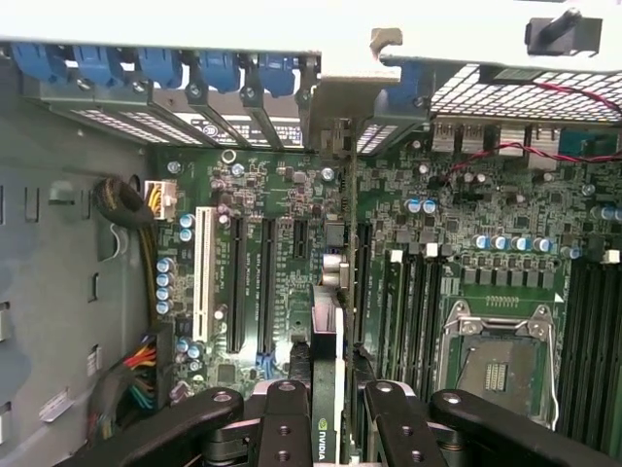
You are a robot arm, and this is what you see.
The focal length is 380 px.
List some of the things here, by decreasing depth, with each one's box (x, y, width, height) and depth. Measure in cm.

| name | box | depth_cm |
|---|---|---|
| black expansion slot | [557, 260, 65, 195] | 25.4 |
| black memory slot | [226, 217, 20, 136] | 25.4 |
| black memory slot | [403, 255, 24, 139] | 25.2 |
| black expansion slot | [258, 219, 19, 135] | 25.1 |
| silver cylindrical capacitor | [187, 341, 17, 18] | 25.1 |
| black memory slot | [355, 223, 17, 119] | 24.9 |
| black memory slot | [420, 260, 22, 142] | 24.9 |
| green computer motherboard | [155, 141, 467, 285] | 24.8 |
| black expansion slot | [293, 220, 16, 39] | 24.7 |
| silver cylindrical capacitor | [156, 300, 17, 15] | 24.6 |
| silver cylindrical capacitor | [156, 258, 19, 14] | 24.6 |
| silver cylindrical capacitor | [156, 272, 18, 15] | 24.5 |
| white expansion slot | [192, 207, 24, 135] | 23.8 |
| multicolored wire bundle | [123, 342, 33, 69] | 22.3 |
| blue plastic latch | [385, 60, 36, 50] | 13.1 |
| blue plastic latch | [259, 54, 35, 44] | 12.6 |
| blue plastic latch | [12, 43, 56, 41] | 12.6 |
| blue plastic latch | [138, 48, 45, 41] | 12.6 |
| blue plastic latch | [74, 46, 49, 42] | 12.5 |
| blue plastic latch | [199, 51, 42, 42] | 12.5 |

